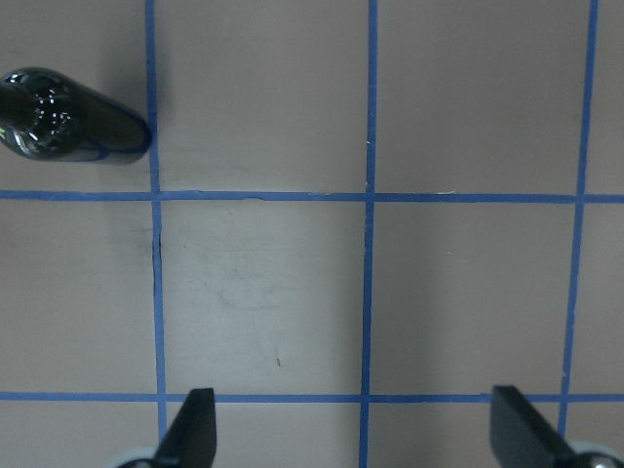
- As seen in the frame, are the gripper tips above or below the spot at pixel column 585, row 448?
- The gripper tips appear above the spot at pixel column 585, row 448 in the frame.
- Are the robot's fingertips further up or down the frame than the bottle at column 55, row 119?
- In the frame, the robot's fingertips appear further down.
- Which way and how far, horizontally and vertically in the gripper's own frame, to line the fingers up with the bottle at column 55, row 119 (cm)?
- Shift 20.6 cm left and 12.5 cm up.
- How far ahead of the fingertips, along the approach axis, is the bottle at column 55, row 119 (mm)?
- 189 mm forward.
